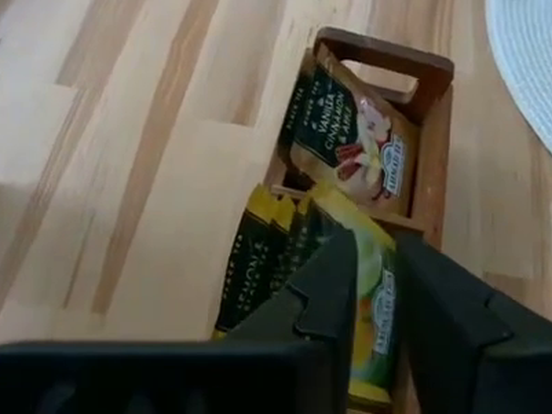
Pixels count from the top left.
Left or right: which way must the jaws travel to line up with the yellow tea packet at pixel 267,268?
left
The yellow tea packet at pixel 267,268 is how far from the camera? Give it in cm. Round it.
16
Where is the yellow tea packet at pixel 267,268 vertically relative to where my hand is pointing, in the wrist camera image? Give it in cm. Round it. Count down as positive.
3
